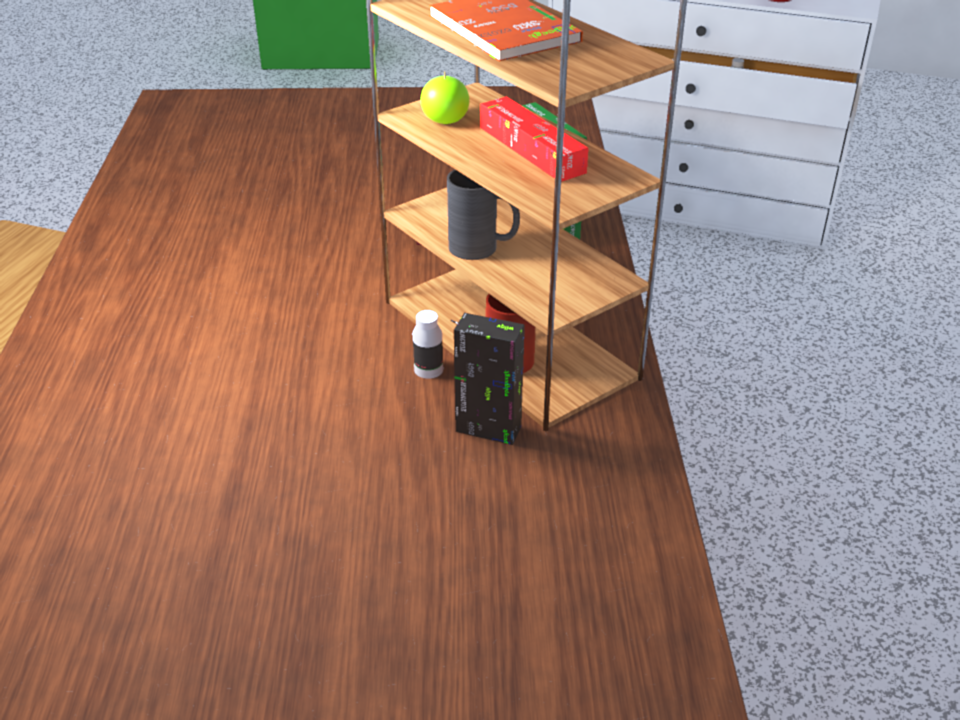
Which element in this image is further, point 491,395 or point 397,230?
point 397,230

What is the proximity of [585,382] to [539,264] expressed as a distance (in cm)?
18.6

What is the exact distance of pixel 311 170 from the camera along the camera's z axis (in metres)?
2.097

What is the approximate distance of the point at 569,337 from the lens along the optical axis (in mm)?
1651

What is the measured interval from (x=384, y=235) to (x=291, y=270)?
0.235 m

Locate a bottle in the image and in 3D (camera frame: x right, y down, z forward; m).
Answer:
(427, 345), at (-0.075, -0.021, 1.549)

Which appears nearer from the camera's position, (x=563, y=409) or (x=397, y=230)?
(x=563, y=409)

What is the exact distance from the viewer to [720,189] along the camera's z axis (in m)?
3.124

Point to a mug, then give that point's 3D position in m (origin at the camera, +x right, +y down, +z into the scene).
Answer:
[474,218], at (-0.008, -0.195, 1.488)

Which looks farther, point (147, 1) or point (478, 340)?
point (147, 1)

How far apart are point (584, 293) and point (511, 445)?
0.753 feet

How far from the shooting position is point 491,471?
1.431 m

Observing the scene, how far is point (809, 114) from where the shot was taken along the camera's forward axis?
2.829 meters

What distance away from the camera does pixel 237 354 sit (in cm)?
163.2

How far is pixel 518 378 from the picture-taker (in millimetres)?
1422

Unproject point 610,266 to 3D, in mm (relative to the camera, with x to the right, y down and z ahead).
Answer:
(184, -132, 1517)

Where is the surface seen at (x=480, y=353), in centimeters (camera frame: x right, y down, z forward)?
(0.1, -0.8, 139.3)

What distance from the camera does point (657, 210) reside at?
4.621 feet

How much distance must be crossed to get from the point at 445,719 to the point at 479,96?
0.891m
